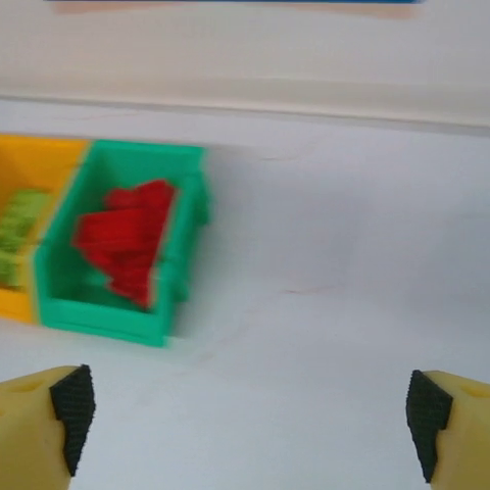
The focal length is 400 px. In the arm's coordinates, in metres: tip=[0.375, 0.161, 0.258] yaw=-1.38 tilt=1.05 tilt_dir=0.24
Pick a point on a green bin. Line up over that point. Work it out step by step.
Green bin: pixel (104, 319)
Going straight down, the gripper lands at: (276, 468)
Error right in the picture ≈ -0.140 m
Error up in the picture ≈ 0.108 m
Picture right, in the arm's axes = (cos(yaw), sin(yaw)) = (cos(-1.38), sin(-1.38)) = (0.190, -0.982)
Picture up, in the arm's axes = (-sin(yaw), cos(yaw)) = (0.982, 0.190)
Move = error right × picture right + error up × picture up = -0.140 × (0.190, -0.982) + 0.108 × (0.982, 0.190) = (0.079, 0.158) m
New position = tip + move = (0.375, 0.161) + (0.079, 0.158) = (0.454, 0.319) m
Distance to move = √(0.079² + 0.158²) = 0.177 m
Lined up already (within 0.02 m)? 0.177 ≥ 0.02, so no
